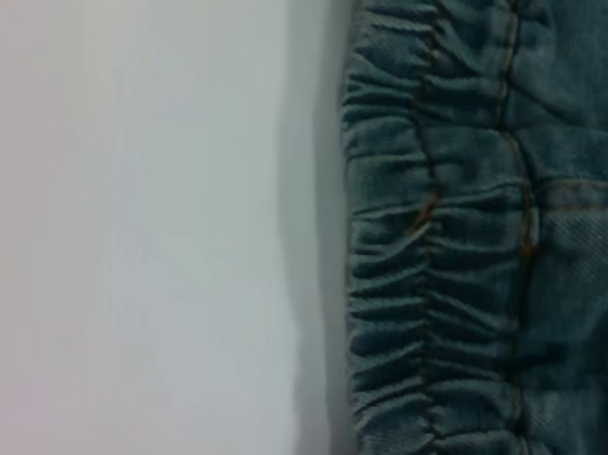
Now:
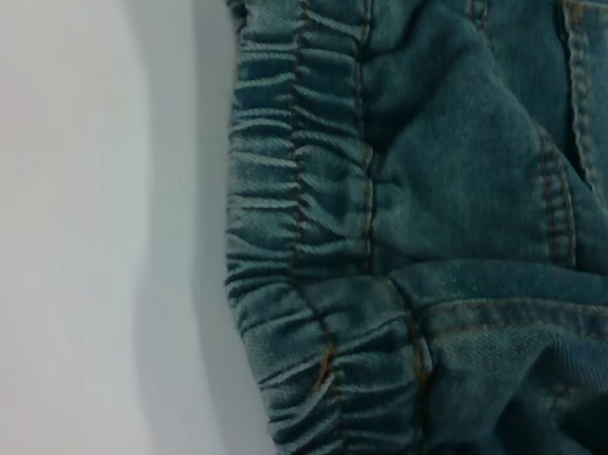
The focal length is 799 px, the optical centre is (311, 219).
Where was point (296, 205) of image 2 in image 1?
[431, 31]
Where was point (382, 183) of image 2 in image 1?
[527, 20]
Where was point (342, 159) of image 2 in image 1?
out of view
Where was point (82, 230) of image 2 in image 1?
[211, 31]
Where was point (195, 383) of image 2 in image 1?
[316, 207]
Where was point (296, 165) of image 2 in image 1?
out of view
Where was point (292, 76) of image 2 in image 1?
out of view
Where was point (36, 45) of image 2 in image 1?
out of view
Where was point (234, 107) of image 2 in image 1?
out of view
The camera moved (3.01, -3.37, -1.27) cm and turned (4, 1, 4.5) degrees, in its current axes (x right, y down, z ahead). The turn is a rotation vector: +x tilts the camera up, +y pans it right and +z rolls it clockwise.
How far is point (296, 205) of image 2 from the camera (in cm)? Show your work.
Same point in image 1: (431, 31)
Lens distortion: small
Corrected for the turn = (431, 31) rotated by (-4, -1, -4.5) degrees = (403, 81)
Parallax in y = 81 - 205 = -124 px
Pixels from centre = 81 - 219 = -138 px
Depth = (focal length × move down - pixels from centre × move ahead) / parallax = (799 × (-3.37) - (-138) × (-1.27)) / (-124) = (-2692.63 - 175.26) / (-124) = -2867.89 / (-124) = 23.1 cm
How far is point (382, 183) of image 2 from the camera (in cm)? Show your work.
Same point in image 1: (527, 20)
Lens distortion: small
Corrected for the turn = (527, 20) rotated by (-4, -1, -4.5) degrees = (495, 64)
Parallax in y = 64 - 183 = -119 px
Pixels from centre = 64 - 219 = -155 px
Depth = (focal length × move down - pixels from centre × move ahead) / parallax = (799 × (-3.37) - (-155) × (-1.27)) / (-119) = (-2692.63 - 196.85) / (-119) = -2889.48 / (-119) = 24.3 cm
